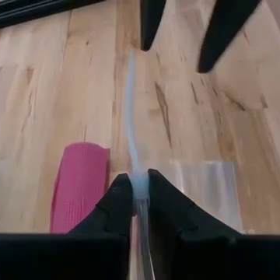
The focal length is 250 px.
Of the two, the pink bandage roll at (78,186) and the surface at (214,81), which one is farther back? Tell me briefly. The surface at (214,81), I'd say.
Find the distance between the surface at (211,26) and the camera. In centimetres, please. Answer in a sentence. The surface at (211,26) sits about 14.0 centimeters away.
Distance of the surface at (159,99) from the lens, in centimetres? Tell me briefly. Roughly 32.0 centimeters.
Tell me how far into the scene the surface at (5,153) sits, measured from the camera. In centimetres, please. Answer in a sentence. It's 32.2 centimeters away.
